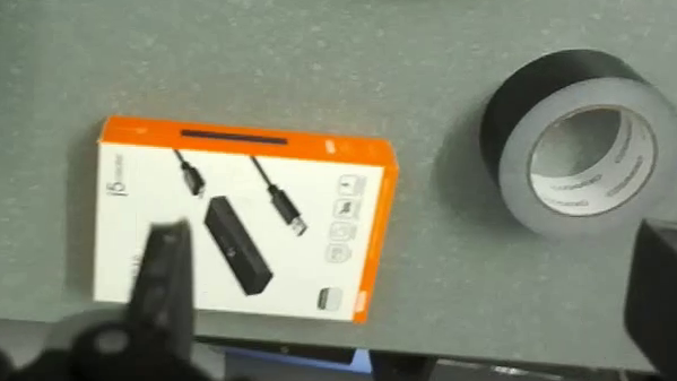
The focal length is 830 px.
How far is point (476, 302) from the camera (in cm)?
64.9
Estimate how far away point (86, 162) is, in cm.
58.8
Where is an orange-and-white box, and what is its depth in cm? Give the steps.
Location: (281, 196)
Opposite edges: (97, 207), (384, 232)
Size in pixels = √((384 - 97)² + (232 - 207)²) = 288 px
Real size ≈ 19.4 cm
Distance from the camera = focal length · real size / size in pixels = 830 · 19.4 / 288 = 55.9 cm
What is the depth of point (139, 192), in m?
0.548
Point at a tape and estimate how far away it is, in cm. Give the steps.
Location: (583, 133)
Opposite edges: (507, 79), (647, 211)
Size in pixels = √((647 - 507)² + (211 - 79)²) = 192 px
Real size ≈ 12.9 cm
Distance from the camera = focal length · real size / size in pixels = 830 · 12.9 / 192 = 55.8 cm
